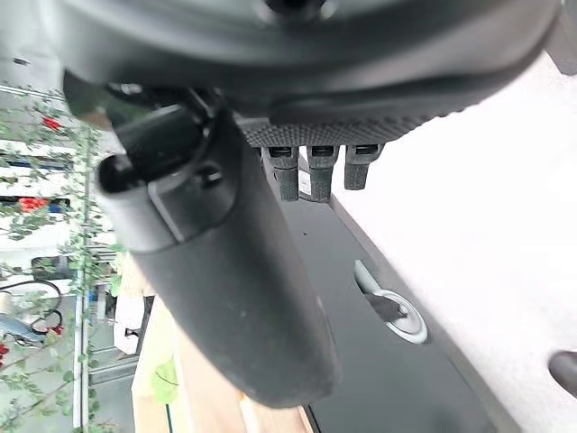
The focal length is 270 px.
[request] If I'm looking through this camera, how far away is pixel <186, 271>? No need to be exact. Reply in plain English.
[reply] In this image, the depth of pixel <186, 271> is roughly 0.06 m.
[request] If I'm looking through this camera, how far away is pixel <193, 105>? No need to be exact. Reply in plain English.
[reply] In this image, the depth of pixel <193, 105> is roughly 0.06 m.
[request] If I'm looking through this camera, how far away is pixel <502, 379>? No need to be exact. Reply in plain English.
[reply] In this image, the depth of pixel <502, 379> is roughly 0.54 m.
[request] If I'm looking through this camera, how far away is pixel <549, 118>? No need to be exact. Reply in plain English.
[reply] In this image, the depth of pixel <549, 118> is roughly 0.49 m.
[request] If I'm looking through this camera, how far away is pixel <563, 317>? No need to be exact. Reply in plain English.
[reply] In this image, the depth of pixel <563, 317> is roughly 0.47 m.
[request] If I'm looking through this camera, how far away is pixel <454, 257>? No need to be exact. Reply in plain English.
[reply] In this image, the depth of pixel <454, 257> is roughly 0.62 m.
